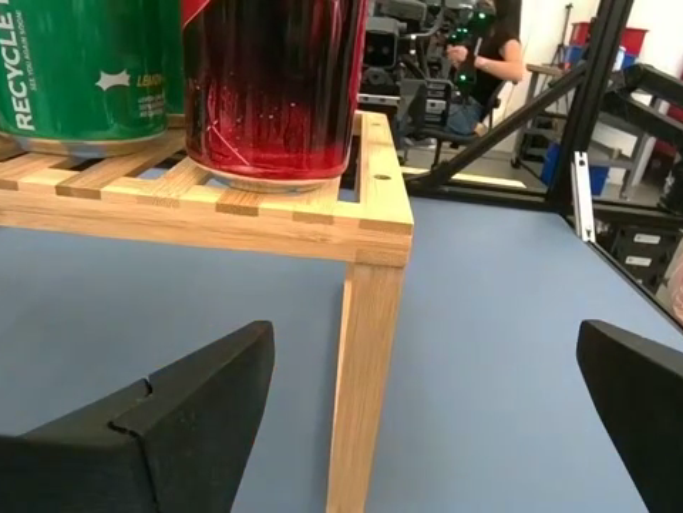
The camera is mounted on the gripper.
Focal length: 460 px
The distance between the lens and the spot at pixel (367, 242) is 16.8 centimeters.
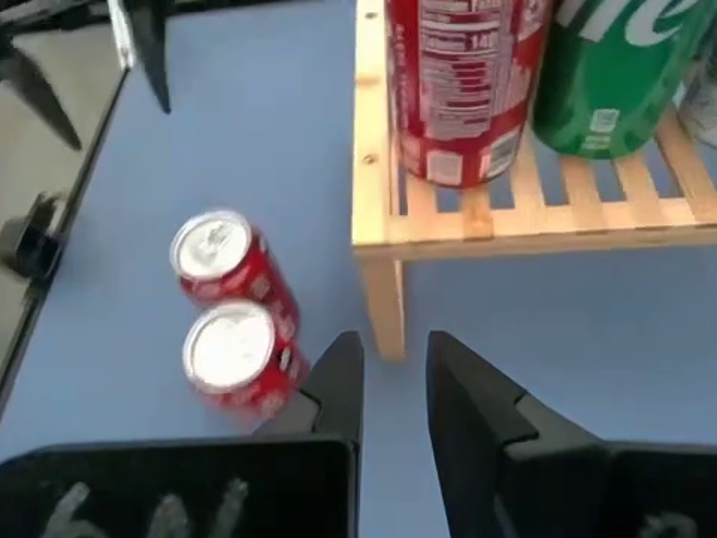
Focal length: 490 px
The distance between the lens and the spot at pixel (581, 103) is 22.2 centimeters.
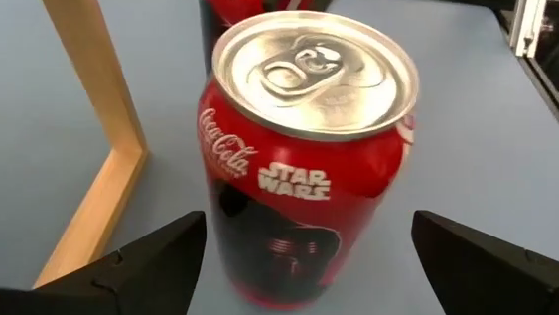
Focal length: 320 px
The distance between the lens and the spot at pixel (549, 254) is 18.9 centimeters.
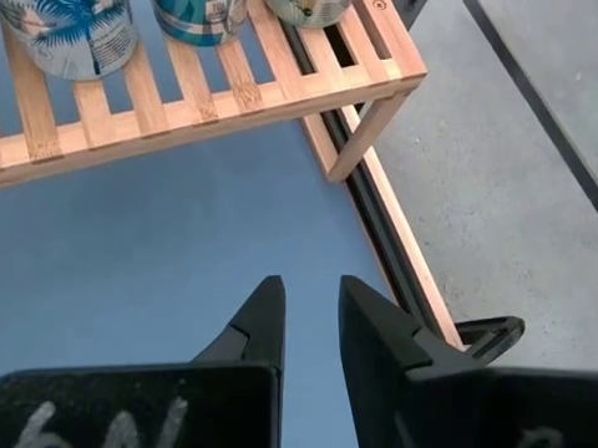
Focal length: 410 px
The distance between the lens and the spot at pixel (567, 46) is 183.1 centimeters.
